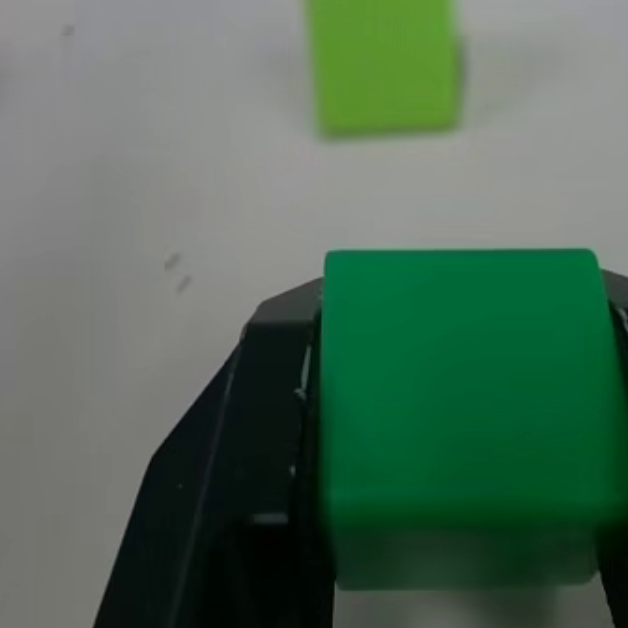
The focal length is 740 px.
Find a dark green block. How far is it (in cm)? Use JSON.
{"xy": [470, 391], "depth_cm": 6.8}
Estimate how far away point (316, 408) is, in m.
0.067
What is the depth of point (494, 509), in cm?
6.2
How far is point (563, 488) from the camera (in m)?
0.062
